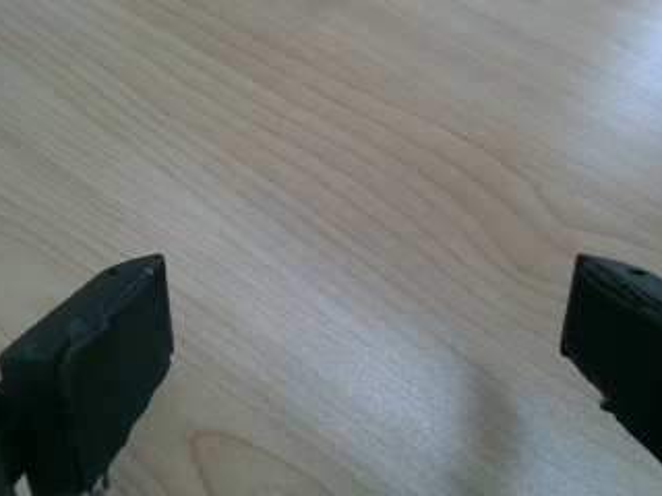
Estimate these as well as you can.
**Quick one: depth of the spot at [336, 267]? Roughly is fine.**
14 cm

**Which has the larger distance to the camera, the spot at [176, 104] or the spot at [507, 331]?**
The spot at [176, 104]

**I need to know which is nearer the camera, the spot at [296, 191] or the spot at [34, 50].**
The spot at [296, 191]

**What is the Euclidean distance between the spot at [474, 135] and the spot at [176, 104]? Roughly is fine.**
12 cm

**What's the distance from my viewpoint to the spot at [522, 201]? Roughly is fine.**
15 cm

**Where along the depth axis is the spot at [474, 135], counting from the camera? Roughly is fine.**
17 cm

**Work out how far the spot at [507, 331] is from the spot at [296, 191]. Roughly is fine.**
8 cm

**Checking: how far is the spot at [34, 50] from the spot at [522, 201]? Roughly is fine.**
21 cm

